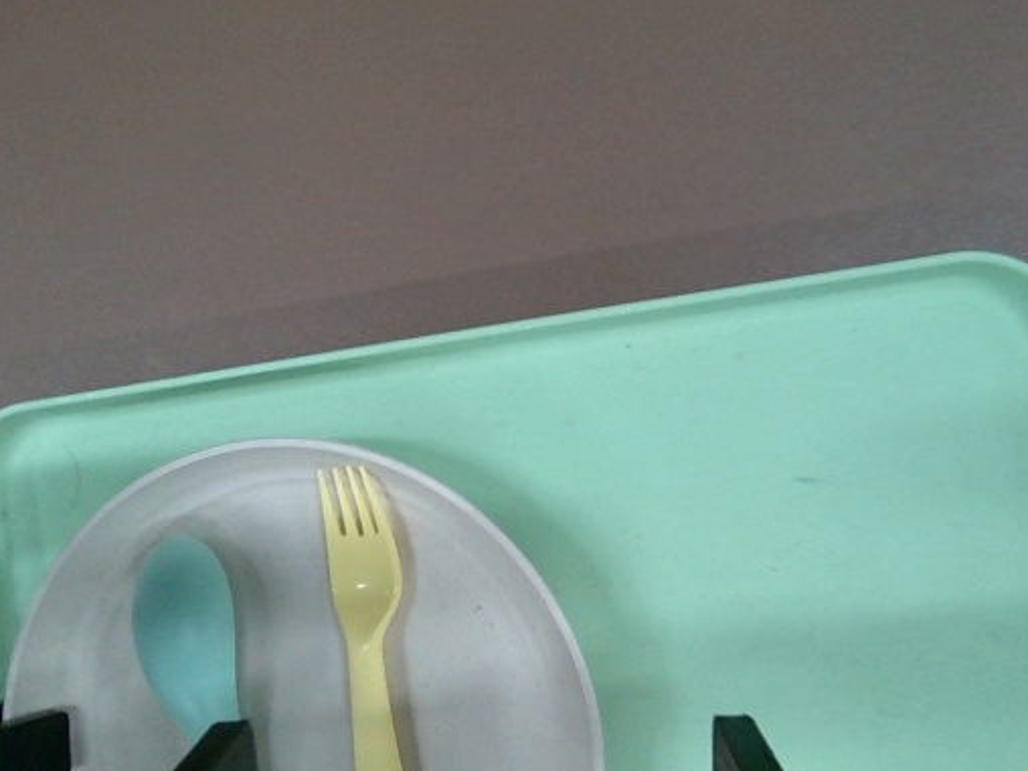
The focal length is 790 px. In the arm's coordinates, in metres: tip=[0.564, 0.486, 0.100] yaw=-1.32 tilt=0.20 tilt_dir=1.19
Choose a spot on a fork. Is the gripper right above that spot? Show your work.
Fork: pixel (359, 537)
Going straight down, the gripper lands at: (547, 628)
Error right in the picture ≈ -0.061 m
Error up in the picture ≈ 0.031 m
Picture right, in the arm's axes = (cos(yaw), sin(yaw)) = (cos(-1.32), sin(-1.32)) = (0.248, -0.969)
Picture up, in the arm's axes = (-sin(yaw), cos(yaw)) = (0.969, 0.248)
Move = error right × picture right + error up × picture up = -0.061 × (0.248, -0.969) + 0.031 × (0.969, 0.248) = (0.015, 0.067) m
Target = tip + move = (0.564, 0.486) + (0.015, 0.067) = (0.579, 0.553) m
Distance to move = √(0.015² + 0.067²) = 0.069 m
Lined up (within 0.02 m)? 0.069 ≥ 0.02, so no
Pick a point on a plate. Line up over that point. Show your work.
Plate: pixel (494, 699)
Going straight down, the gripper lands at: (547, 628)
Error right in the picture ≈ -0.019 m
Error up in the picture ≈ -0.025 m
Picture right, in the arm's axes = (cos(yaw), sin(yaw)) = (cos(-1.32), sin(-1.32)) = (0.248, -0.969)
Picture up, in the arm's axes = (-sin(yaw), cos(yaw)) = (0.969, 0.248)
Move = error right × picture right + error up × picture up = -0.019 × (0.248, -0.969) + (-0.025) × (0.969, 0.248) = (-0.029, 0.012) m
Target = tip + move = (0.564, 0.486) + (-0.029, 0.012) = (0.535, 0.498) m
Distance to move = √((-0.029)² + 0.012²) = 0.031 m
Lined up before moving (within 0.02 m)? 0.031 ≥ 0.02, so no
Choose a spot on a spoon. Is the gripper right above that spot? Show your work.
Spoon: pixel (183, 612)
Going straight down, the gripper lands at: (547, 628)
Error right in the picture ≈ -0.119 m
Error up in the picture ≈ 0.007 m
Picture right, in the arm's axes = (cos(yaw), sin(yaw)) = (cos(-1.32), sin(-1.32)) = (0.248, -0.969)
Picture up, in the arm's axes = (-sin(yaw), cos(yaw)) = (0.969, 0.248)
Move = error right × picture right + error up × picture up = -0.119 × (0.248, -0.969) + 0.007 × (0.969, 0.248) = (-0.023, 0.117) m
Target = tip + move = (0.564, 0.486) + (-0.023, 0.117) = (0.541, 0.603) m
Distance to move = √((-0.023)² + 0.117²) = 0.119 m
Lined up (within 0.02 m)? 0.119 ≥ 0.02, so no
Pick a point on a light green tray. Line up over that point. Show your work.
Light green tray: pixel (808, 504)
Going straight down, the gripper lands at: (547, 628)
Error right in the picture ≈ 0.084 m
Error up in the picture ≈ 0.041 m
Picture right, in the arm's axes = (cos(yaw), sin(yaw)) = (cos(-1.32), sin(-1.32)) = (0.248, -0.969)
Picture up, in the arm's axes = (-sin(yaw), cos(yaw)) = (0.969, 0.248)
Move = error right × picture right + error up × picture up = 0.084 × (0.248, -0.969) + 0.041 × (0.969, 0.248) = (0.061, -0.071) m
Target = tip + move = (0.564, 0.486) + (0.061, -0.071) = (0.625, 0.415) m
Distance to move = √(0.061² + (-0.071)²) = 0.094 m
Lined up before moving (within 0.02 m)? 0.094 ≥ 0.02, so no
